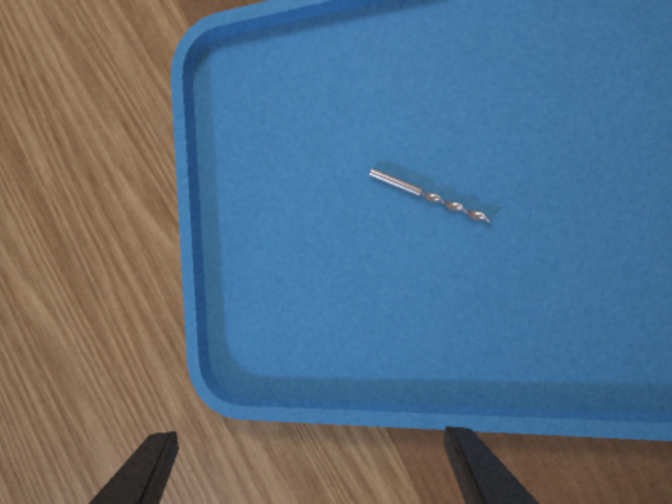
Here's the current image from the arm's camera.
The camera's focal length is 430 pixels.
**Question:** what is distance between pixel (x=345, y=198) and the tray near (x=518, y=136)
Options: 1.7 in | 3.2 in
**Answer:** 3.2 in

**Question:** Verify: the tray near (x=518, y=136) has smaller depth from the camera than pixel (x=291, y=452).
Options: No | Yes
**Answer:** Yes

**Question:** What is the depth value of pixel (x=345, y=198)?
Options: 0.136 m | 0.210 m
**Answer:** 0.210 m

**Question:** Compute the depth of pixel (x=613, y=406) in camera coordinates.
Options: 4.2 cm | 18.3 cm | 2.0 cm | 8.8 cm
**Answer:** 18.3 cm

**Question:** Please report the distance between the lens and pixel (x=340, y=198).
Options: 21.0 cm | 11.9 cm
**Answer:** 21.0 cm

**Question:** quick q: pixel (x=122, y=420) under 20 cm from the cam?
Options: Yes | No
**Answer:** No

